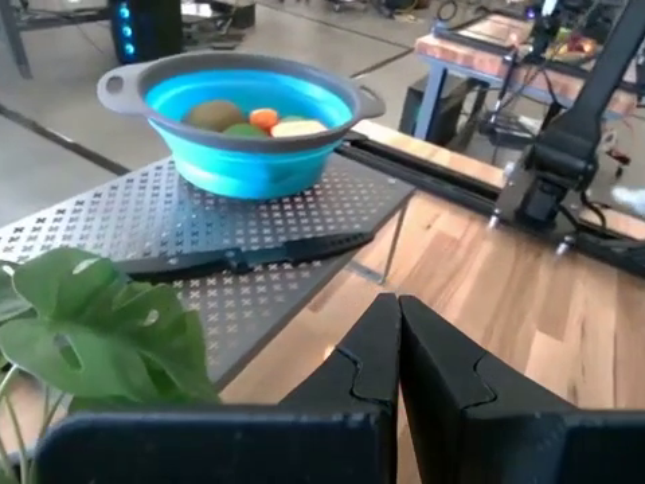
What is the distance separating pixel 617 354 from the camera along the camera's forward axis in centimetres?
47.6

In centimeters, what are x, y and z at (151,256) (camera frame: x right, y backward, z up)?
(-12.7, -33.4, -1.1)

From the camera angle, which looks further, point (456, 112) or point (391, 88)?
point (391, 88)

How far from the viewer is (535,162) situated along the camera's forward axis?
608mm

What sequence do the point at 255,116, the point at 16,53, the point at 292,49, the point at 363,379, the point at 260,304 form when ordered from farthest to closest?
the point at 292,49
the point at 16,53
the point at 255,116
the point at 260,304
the point at 363,379

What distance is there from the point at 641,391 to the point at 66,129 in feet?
9.053

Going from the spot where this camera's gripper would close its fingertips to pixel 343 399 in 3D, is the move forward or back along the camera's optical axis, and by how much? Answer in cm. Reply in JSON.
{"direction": "back", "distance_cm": 4.9}

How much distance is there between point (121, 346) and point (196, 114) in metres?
0.289

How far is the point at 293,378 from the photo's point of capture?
1.371 ft

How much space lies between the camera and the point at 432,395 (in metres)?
0.071

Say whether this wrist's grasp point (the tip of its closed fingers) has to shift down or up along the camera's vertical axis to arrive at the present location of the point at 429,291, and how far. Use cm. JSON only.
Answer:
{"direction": "down", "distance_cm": 4.1}

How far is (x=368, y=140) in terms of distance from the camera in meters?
0.804

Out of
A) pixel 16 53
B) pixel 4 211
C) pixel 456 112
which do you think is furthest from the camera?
pixel 16 53

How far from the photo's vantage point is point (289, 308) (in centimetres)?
30.7

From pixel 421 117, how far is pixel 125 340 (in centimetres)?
168.2

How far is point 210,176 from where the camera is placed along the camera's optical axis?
37.5cm

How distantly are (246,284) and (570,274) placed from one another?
48.3 centimetres

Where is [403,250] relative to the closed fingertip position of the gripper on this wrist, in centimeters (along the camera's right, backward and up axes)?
(9.4, -48.2, 0.8)

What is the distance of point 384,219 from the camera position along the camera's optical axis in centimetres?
40.7

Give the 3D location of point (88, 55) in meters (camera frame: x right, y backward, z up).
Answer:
(-1.692, -3.265, 1.348)

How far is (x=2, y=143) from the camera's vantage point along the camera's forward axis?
89.52 inches

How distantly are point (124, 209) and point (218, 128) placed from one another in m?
0.115

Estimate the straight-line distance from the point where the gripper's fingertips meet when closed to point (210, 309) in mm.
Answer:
214

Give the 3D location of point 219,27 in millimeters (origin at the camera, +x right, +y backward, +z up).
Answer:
(-867, -3759, 1820)

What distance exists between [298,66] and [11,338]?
38.4 cm

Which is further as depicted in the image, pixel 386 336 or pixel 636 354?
pixel 636 354

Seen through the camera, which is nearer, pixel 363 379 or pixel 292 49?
pixel 363 379
